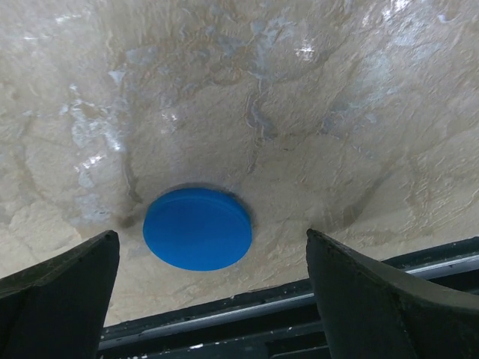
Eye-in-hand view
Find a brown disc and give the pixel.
Brown disc not found
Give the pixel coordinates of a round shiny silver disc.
Not visible
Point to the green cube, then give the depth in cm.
Not in the image
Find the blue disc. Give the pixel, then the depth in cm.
[197, 228], 14.6 centimetres
